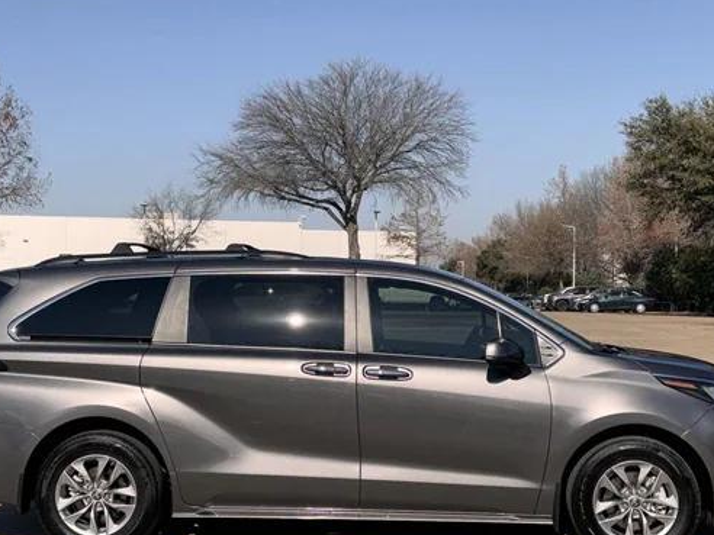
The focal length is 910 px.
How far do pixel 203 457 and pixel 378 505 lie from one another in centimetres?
108

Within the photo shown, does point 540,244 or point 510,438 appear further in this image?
point 540,244

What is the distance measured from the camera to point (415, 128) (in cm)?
3851

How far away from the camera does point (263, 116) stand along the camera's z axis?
38197mm

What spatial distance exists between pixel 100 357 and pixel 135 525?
1.04 meters

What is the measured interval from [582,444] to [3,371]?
11.6 feet

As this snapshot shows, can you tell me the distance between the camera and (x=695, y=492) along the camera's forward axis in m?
5.32

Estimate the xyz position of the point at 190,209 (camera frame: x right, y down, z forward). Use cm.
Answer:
(-1237, -431, 6776)

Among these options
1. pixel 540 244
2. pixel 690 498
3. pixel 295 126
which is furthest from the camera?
pixel 540 244

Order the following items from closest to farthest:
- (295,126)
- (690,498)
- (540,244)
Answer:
1. (690,498)
2. (295,126)
3. (540,244)

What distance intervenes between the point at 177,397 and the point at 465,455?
175 cm

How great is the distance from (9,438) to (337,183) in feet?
113

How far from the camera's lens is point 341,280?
5.67m

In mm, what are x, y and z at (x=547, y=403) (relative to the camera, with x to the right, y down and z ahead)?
(1125, 804, 5336)

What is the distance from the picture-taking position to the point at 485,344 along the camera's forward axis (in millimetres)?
5544

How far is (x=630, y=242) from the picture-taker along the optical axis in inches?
2623

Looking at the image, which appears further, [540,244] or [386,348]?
[540,244]

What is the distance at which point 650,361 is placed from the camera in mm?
5675

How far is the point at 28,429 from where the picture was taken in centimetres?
543

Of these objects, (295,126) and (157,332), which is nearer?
(157,332)

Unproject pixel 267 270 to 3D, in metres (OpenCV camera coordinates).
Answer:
(-0.56, 0.02, 5.74)

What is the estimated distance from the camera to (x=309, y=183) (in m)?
39.4

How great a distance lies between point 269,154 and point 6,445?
33639 millimetres
